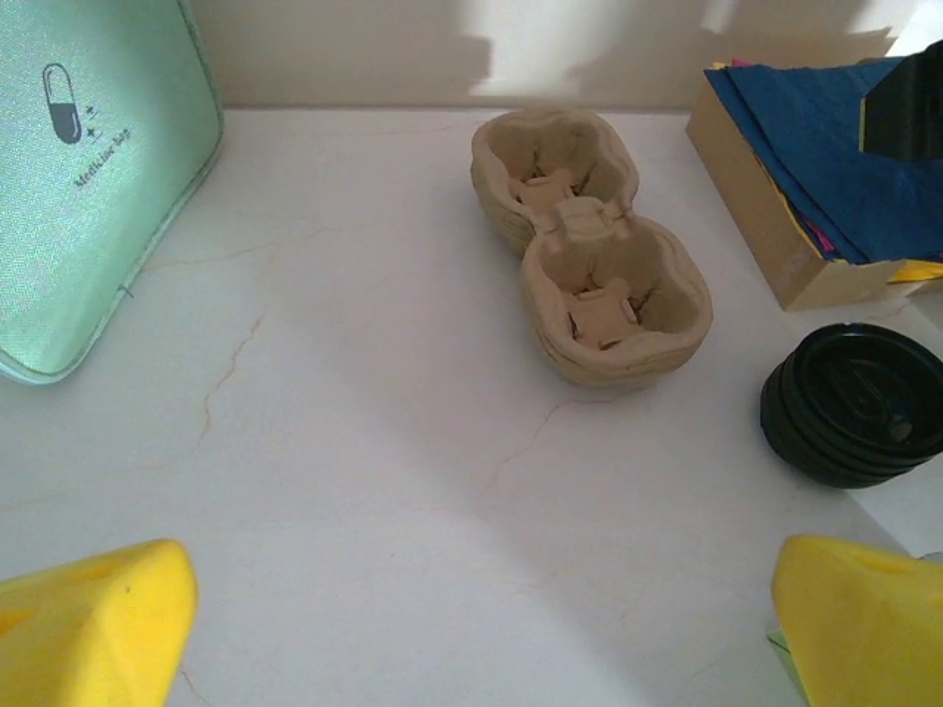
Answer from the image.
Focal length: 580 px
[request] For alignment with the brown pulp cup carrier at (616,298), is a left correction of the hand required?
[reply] No.
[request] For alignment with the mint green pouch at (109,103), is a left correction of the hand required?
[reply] Yes.
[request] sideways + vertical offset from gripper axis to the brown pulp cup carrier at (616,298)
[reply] 9.3 cm to the right, 6.3 cm down.
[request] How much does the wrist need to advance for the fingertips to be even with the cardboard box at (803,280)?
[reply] 31.5 cm.
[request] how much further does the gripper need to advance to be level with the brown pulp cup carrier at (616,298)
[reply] 29.7 cm.
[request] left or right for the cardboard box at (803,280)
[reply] Right.
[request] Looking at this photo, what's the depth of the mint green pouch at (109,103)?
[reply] 33.8 cm.
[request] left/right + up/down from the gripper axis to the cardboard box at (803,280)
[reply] 22.7 cm to the right, 5.6 cm down.
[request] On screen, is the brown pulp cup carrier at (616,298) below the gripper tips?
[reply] No.
